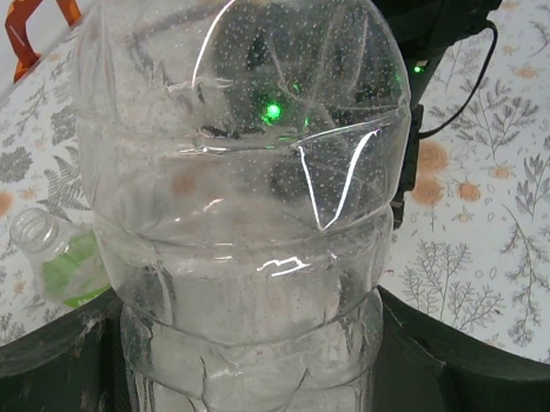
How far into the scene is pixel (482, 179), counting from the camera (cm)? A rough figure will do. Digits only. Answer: 45
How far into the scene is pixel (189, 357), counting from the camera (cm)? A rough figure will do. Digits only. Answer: 10
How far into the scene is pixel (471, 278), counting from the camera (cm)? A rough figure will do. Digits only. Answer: 40
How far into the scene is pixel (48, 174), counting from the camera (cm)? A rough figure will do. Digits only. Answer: 54
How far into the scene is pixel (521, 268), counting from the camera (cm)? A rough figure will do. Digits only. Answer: 40
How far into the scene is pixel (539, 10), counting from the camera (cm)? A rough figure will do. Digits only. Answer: 56
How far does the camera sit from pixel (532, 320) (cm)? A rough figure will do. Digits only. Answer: 38
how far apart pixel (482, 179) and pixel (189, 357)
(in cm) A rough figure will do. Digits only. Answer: 42
